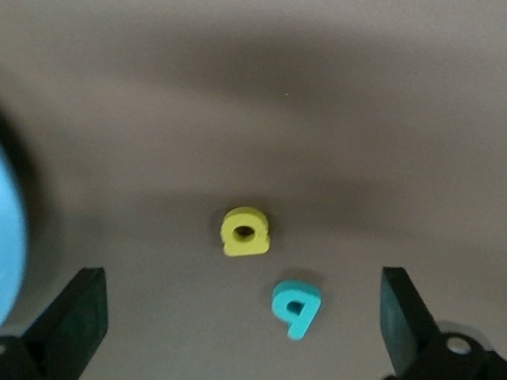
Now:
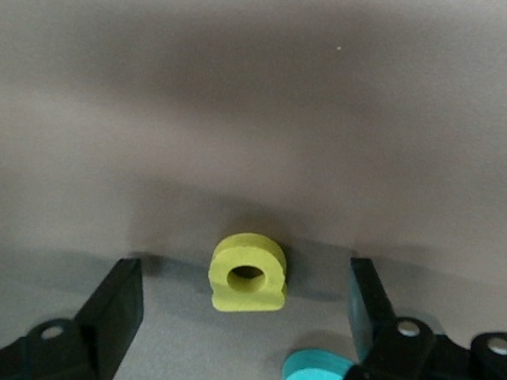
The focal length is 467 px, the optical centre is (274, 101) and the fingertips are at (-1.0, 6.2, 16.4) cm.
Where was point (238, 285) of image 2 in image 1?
[239, 238]
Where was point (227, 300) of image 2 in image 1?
[233, 248]
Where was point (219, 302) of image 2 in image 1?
[227, 250]
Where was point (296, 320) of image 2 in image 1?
[278, 260]
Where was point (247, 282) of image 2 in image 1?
[244, 236]
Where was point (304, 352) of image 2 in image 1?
[285, 282]
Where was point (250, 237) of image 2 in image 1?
[245, 208]
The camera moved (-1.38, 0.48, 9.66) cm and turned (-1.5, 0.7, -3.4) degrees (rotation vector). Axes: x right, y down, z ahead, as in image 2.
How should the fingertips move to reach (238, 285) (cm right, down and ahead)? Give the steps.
In image 1: (239, 238)
Lens distortion: small
Corrected for the turn = (239, 238) rotated by (1.5, -0.7, 3.4) degrees = (226, 223)
Parallax in y = 223 - 285 = -62 px
Pixels from centre = 223 - 101 = 122 px
Depth = (focal length * move down - pixels from centre * move ahead) / parallax = (467 * 0.48 - 122 * 9.66) / (-62) = (224.16 - 1178.52) / (-62) = -954.36 / (-62) = 15.4 cm
Right of the camera = (x - centre x) * depth / focal length = (238 - 274) * 15.4 / 467 = -1.2 cm
Down from the camera = (y - centre y) * depth / focal length = (285 - 101) * 15.4 / 467 = 6.1 cm
Offset = (right, down, depth) - fingertips = (-1.2, 6.1, 15.4) - (-1.0, 6.2, 16.4) = (-0.2, -0.1, -1.0) cm
Is that point where the fingertips would close? yes
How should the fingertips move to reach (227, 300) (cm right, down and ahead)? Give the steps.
In image 1: (233, 248)
Lens distortion: small
Corrected for the turn = (233, 248) rotated by (1.5, -0.7, 3.4) degrees = (219, 232)
Parallax in y = 232 - 300 = -68 px
Pixels from centre = 232 - 101 = 131 px
Depth = (focal length * move down - pixels from centre * move ahead) / parallax = (467 * 0.48 - 131 * 9.66) / (-68) = (224.16 - 1265.46) / (-68) = -1041.3 / (-68) = 15.3 cm
Right of the camera = (x - centre x) * depth / focal length = (227 - 274) * 15.3 / 467 = -1.5 cm
Down from the camera = (y - centre y) * depth / focal length = (300 - 101) * 15.3 / 467 = 6.5 cm
Offset = (right, down, depth) - fingertips = (-1.5, 6.5, 15.3) - (-1.0, 6.2, 16.4) = (-0.5, 0.3, -1.1) cm
Is that point where the fingertips would close? yes
